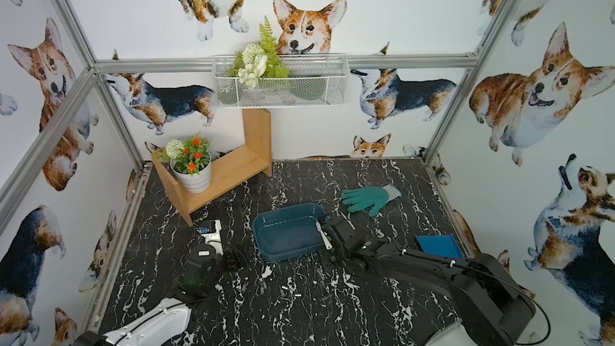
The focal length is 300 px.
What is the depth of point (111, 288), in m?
0.92
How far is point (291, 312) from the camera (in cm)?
86.6
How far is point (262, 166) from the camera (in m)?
1.14
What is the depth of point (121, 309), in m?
0.87
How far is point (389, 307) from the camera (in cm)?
86.6
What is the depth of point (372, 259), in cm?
63.6
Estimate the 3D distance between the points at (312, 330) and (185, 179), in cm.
58.7
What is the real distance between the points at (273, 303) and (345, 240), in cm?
31.6
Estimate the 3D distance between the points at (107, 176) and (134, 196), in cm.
35.6
